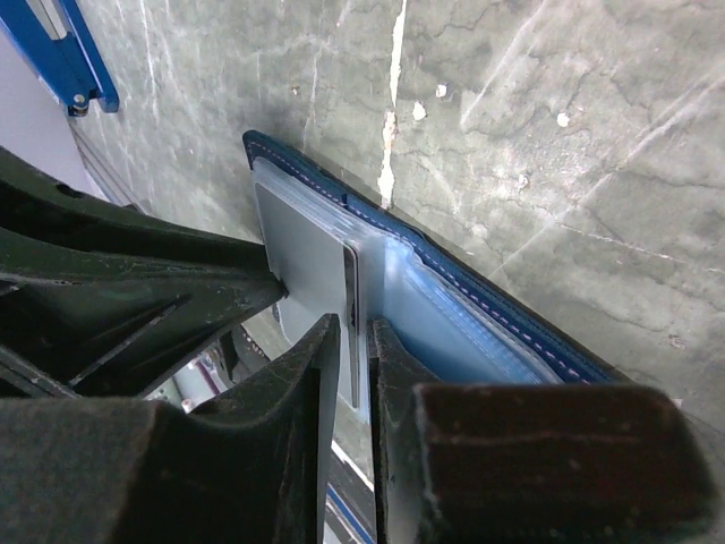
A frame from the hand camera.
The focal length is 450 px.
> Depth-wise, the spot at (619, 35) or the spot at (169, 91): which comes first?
The spot at (619, 35)
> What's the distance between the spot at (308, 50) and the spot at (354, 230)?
Approximately 53 mm
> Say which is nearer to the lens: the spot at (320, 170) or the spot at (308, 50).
The spot at (308, 50)
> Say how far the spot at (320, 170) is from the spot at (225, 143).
Approximately 75 mm
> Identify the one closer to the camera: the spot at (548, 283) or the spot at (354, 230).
The spot at (548, 283)
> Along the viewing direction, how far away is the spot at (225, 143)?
Approximately 200 mm
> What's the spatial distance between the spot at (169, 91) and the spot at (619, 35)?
Approximately 223 mm
